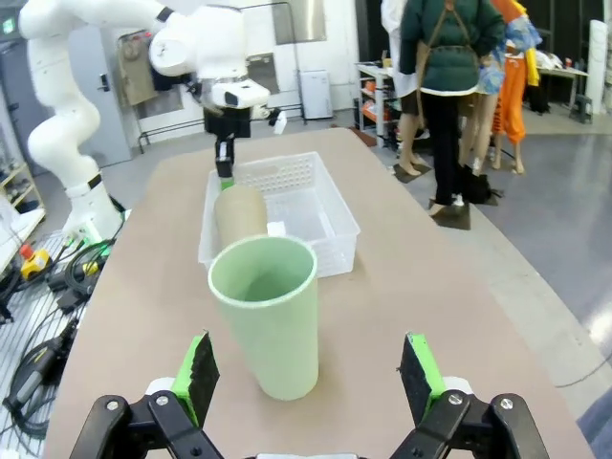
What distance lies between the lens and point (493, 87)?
1.756 metres

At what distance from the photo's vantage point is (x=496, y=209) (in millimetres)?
2066

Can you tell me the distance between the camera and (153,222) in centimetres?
66.8

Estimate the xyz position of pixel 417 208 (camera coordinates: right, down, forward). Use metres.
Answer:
(0.200, -0.060, 0.606)

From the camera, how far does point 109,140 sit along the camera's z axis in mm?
3338

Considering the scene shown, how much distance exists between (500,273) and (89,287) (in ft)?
5.744

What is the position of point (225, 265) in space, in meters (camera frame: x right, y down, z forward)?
(-0.069, 0.019, 0.287)

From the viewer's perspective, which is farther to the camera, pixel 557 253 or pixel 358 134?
pixel 358 134

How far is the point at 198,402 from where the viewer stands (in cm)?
10.4

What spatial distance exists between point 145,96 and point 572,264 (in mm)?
4114

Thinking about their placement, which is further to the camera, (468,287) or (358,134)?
(358,134)

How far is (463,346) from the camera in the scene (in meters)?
0.361

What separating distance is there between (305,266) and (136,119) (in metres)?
4.094

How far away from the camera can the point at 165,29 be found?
485mm

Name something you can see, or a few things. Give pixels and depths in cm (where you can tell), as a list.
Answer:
- basket [331,220]
- tan cup [240,212]: 49.6 cm
- mint cup [267,315]: 24.1 cm

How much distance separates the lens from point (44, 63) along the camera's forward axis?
22.12 inches

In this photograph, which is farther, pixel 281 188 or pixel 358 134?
pixel 358 134

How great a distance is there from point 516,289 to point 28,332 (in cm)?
191.8
